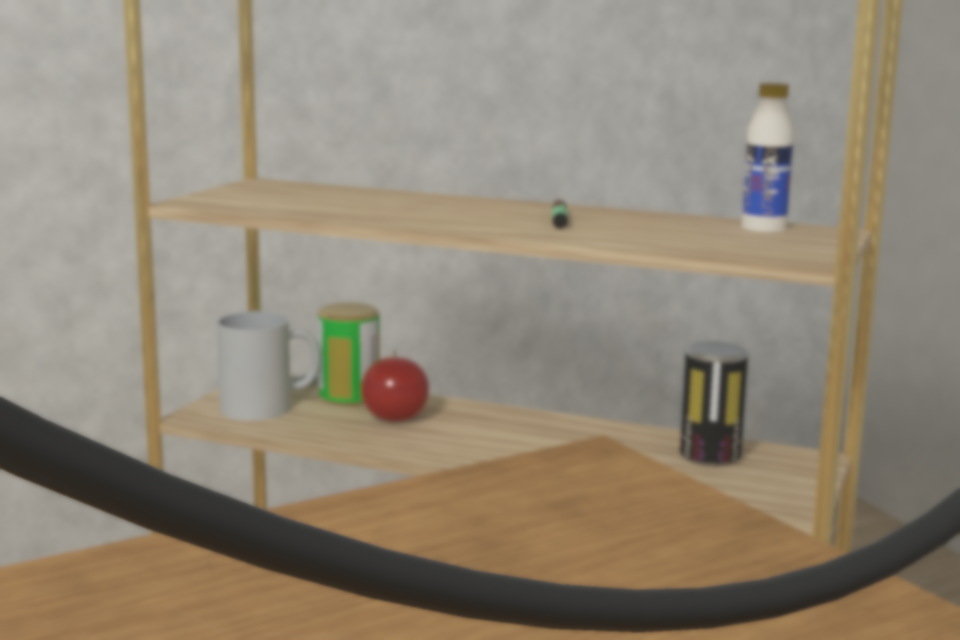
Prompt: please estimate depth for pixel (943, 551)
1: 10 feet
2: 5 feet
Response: 1

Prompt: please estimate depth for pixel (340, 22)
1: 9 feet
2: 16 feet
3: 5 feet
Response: 1

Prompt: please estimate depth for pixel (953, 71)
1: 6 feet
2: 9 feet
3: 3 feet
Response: 2

